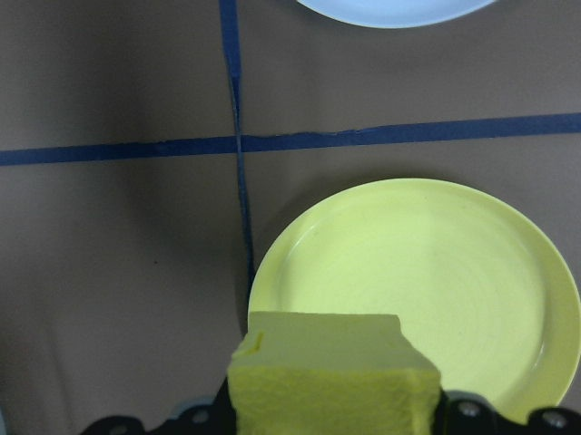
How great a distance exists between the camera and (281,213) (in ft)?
0.868

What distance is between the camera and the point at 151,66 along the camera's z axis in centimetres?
25.4

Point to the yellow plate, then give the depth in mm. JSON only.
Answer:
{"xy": [437, 272], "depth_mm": 256}

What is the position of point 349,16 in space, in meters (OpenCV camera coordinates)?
(0.029, -0.106, 0.221)

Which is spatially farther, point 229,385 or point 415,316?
point 415,316

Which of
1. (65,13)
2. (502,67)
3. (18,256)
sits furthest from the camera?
(18,256)

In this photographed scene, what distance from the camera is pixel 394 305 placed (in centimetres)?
26.5

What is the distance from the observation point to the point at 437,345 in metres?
0.267

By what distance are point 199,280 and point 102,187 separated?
9.1 cm

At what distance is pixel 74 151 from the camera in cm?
28.0

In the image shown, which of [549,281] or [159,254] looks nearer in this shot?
[549,281]

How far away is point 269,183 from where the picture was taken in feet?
0.857

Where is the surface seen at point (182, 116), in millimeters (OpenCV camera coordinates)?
(-69, -62, 260)

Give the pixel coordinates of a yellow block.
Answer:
(330, 372)

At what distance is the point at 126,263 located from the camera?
0.965ft

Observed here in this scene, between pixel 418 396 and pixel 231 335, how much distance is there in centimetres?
19.6

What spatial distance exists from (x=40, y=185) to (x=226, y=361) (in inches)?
7.06

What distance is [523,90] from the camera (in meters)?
0.224

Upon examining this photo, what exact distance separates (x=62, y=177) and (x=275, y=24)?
0.176m
